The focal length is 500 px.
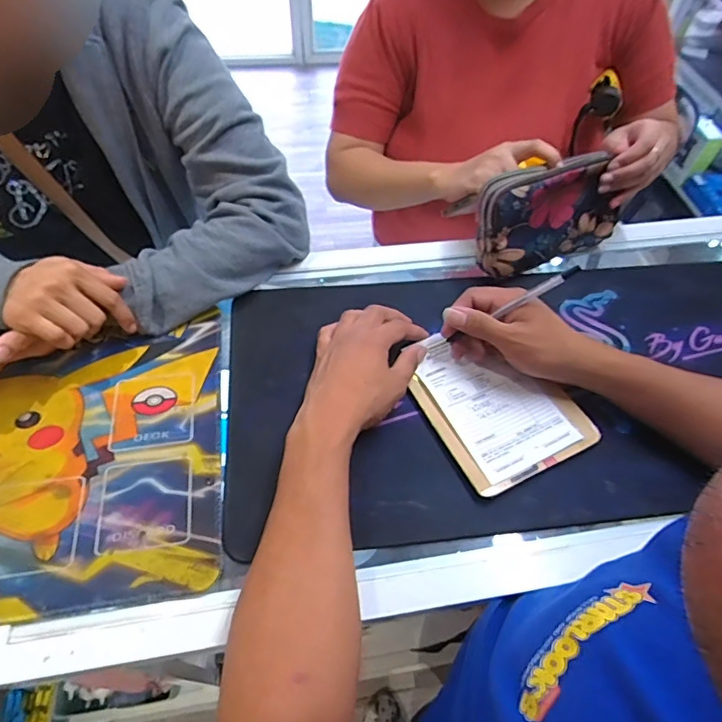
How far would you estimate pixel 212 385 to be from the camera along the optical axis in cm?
50.0

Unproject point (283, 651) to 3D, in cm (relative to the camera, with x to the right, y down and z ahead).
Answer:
(-4.8, 18.1, 31.3)

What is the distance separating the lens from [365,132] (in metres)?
0.737

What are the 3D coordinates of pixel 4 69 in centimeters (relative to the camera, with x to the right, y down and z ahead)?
(-35.0, -28.7, 49.5)

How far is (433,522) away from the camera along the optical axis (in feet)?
1.414

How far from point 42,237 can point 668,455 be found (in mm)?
725

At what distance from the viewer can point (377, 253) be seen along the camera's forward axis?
615 millimetres

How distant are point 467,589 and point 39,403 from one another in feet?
1.388

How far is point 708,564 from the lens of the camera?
93mm

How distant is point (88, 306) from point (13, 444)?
0.462 ft

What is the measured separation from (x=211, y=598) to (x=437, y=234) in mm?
666

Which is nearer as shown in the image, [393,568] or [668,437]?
[393,568]

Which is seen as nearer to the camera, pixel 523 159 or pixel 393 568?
pixel 393 568

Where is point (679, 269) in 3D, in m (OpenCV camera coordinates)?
(0.379, -0.109, 0.599)

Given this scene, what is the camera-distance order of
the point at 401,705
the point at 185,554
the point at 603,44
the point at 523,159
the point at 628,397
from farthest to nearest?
the point at 401,705, the point at 603,44, the point at 523,159, the point at 628,397, the point at 185,554

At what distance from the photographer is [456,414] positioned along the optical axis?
0.477 m

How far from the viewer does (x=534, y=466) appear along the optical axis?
45.1 cm

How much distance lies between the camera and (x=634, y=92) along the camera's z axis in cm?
71.6

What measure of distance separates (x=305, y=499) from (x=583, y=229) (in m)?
0.453

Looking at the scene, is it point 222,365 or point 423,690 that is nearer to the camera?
point 222,365

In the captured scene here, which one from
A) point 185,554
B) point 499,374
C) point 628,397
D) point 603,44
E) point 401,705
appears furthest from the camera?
point 401,705

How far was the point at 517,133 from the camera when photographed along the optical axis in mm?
754

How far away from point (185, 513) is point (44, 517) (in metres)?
0.115
